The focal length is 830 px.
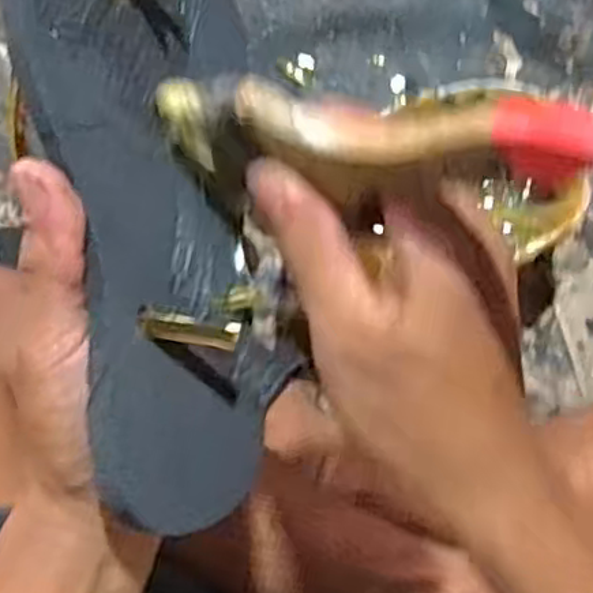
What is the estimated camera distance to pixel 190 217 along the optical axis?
0.309m

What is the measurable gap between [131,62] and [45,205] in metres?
0.061

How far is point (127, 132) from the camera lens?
0.291 metres

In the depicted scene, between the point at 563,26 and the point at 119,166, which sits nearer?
the point at 119,166

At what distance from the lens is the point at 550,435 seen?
47.8 cm

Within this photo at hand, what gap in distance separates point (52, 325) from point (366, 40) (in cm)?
44.3

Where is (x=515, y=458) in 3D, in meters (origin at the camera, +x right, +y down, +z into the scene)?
(0.073, 0.053, 0.283)

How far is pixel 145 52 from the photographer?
0.969 ft

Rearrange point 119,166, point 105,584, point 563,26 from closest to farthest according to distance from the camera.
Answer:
1. point 119,166
2. point 105,584
3. point 563,26

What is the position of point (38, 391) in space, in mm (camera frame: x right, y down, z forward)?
(-84, 30, 290)

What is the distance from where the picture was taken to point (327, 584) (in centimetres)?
49.5

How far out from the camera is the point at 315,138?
0.263m

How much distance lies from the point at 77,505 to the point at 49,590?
0.032m

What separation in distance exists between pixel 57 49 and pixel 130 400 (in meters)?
0.118

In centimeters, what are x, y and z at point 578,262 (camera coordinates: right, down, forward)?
(21.3, -2.6, 62.0)

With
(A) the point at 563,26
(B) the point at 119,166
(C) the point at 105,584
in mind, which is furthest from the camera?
(A) the point at 563,26

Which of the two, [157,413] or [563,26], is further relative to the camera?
[563,26]

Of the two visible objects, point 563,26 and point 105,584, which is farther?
point 563,26

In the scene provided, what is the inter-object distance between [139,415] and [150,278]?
46 mm

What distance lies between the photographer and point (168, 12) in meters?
0.306

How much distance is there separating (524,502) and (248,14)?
0.481 m

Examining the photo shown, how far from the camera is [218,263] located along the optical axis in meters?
0.317

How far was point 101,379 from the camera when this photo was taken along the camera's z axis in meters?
0.282
